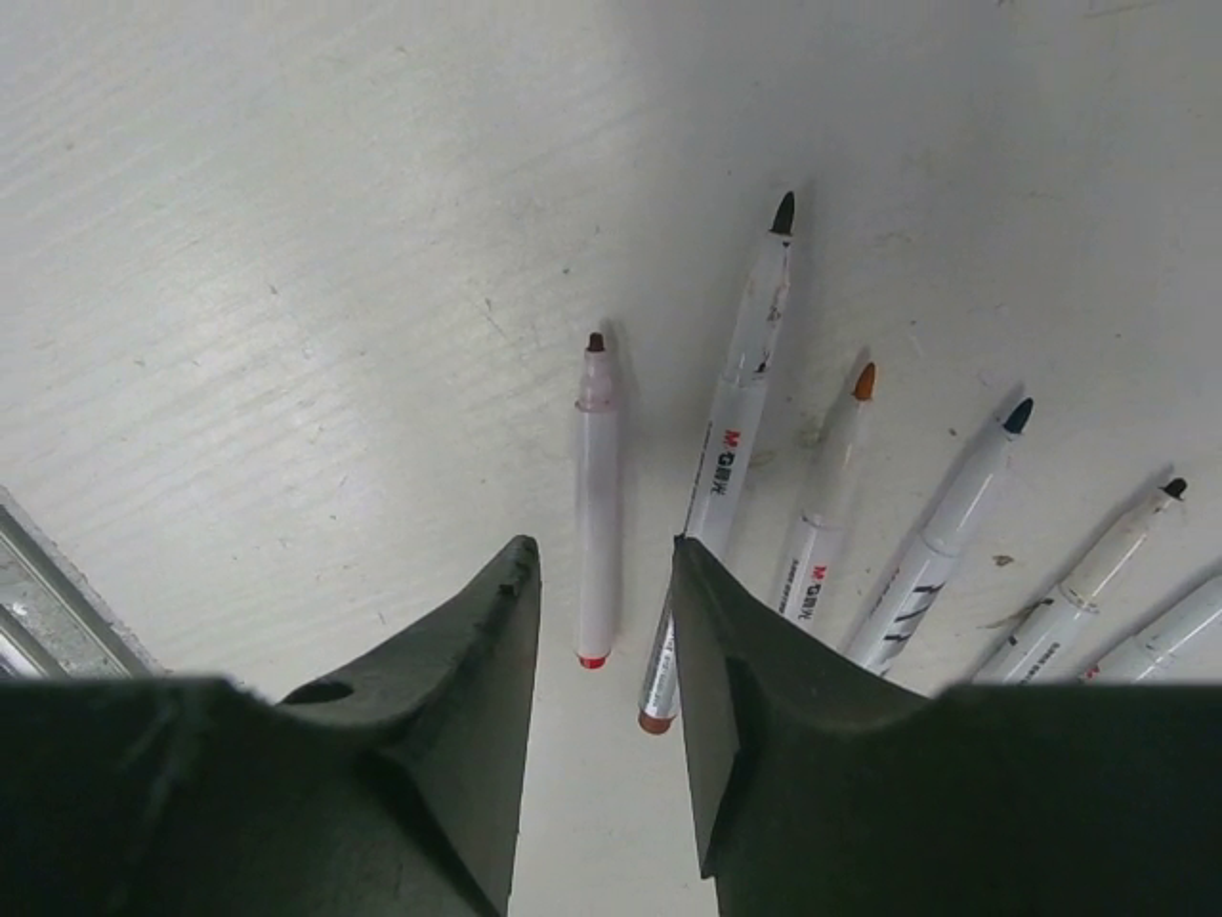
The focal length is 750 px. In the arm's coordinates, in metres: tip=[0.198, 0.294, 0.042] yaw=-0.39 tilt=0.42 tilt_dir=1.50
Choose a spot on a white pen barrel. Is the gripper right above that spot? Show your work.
White pen barrel: pixel (600, 587)
Where the gripper would land: (622, 492)
Error right in the image: about -0.005 m
Error up in the image: about -0.027 m
Image right, in the arm's axes = (cos(yaw), sin(yaw)) = (cos(-0.39), sin(-0.39)) = (0.925, -0.380)
Image up, in the arm's axes = (-sin(yaw), cos(yaw)) = (0.380, 0.925)
Move = error right * image right + error up * image up = -0.005 * (0.925, -0.380) + (-0.027) * (0.380, 0.925) = (-0.015, -0.023) m
New position = tip + move = (0.198, 0.294) + (-0.015, -0.023) = (0.183, 0.271) m
Length of the move = sqrt((-0.015)^2 + (-0.023)^2) = 0.027 m
Lined up (within 0.02 m)? 0.027 >= 0.02, so no
